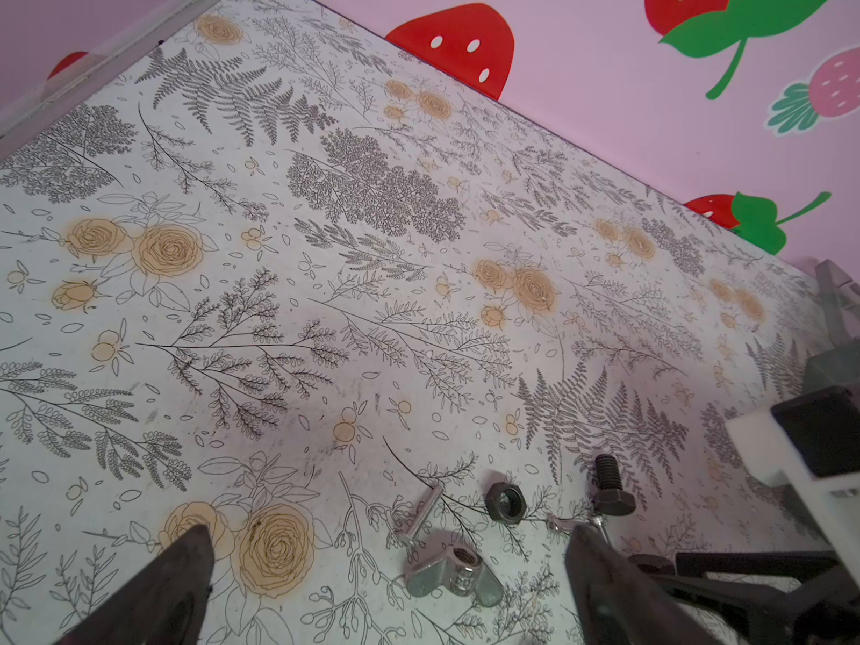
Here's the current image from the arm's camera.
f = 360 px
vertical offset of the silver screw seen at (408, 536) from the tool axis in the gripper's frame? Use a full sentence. The TCP, moving up or down in gripper coordinates to center on the silver screw seen at (408, 536), needs to go 9.5 cm down.
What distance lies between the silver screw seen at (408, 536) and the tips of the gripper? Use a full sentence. The straight-line distance between the gripper tips and the silver screw seen at (408, 536) is 11.8 cm.
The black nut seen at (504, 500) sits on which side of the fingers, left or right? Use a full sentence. To center on the black nut seen at (504, 500), the arm must translate right.
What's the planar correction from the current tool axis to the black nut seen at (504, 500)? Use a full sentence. Aligning the claw with the black nut seen at (504, 500) in the end effector's frame takes 6.8 cm right and 10.0 cm down.
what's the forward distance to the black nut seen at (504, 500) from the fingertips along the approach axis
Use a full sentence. Along where the gripper points, the separation between its tips and the black nut seen at (504, 500) is 9.4 cm.
